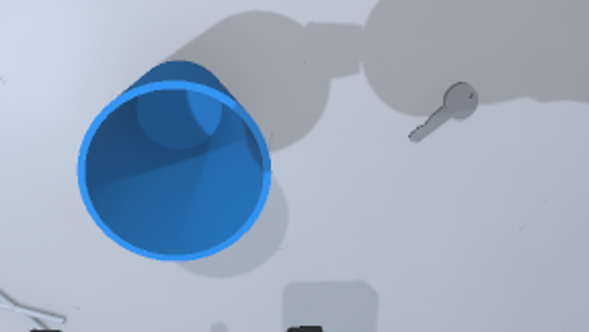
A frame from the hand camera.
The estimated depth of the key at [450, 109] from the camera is 13.4 inches.
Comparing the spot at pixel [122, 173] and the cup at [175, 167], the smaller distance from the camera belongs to the spot at pixel [122, 173].
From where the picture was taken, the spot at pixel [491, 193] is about 14.5 inches away.
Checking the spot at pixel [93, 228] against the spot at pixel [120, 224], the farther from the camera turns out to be the spot at pixel [93, 228].
